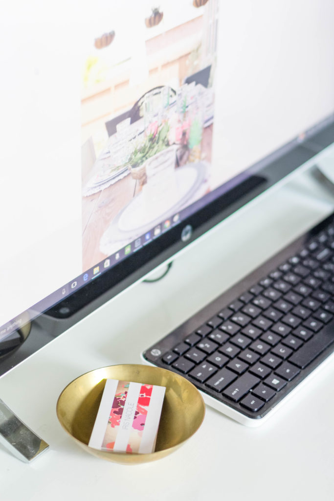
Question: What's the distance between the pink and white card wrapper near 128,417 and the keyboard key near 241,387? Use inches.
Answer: approximately 5.0 in

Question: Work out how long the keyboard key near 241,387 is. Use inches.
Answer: approximately 1.4 in

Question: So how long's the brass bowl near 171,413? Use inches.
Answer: approximately 5.8 in

